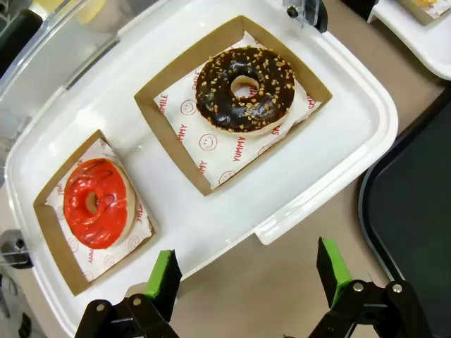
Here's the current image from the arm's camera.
(1) Given that the black tray @ (404, 198) won't move, must the donut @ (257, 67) go left or right to reach it?
Solution: right
(2) Toward which side of the frame must the donut be moved to get to the white tray @ (349, 134)? Say left or right.
Solution: right
(3) Is the donut too wide relative to a 40 mm gripper opening? Yes or no?
Solution: yes
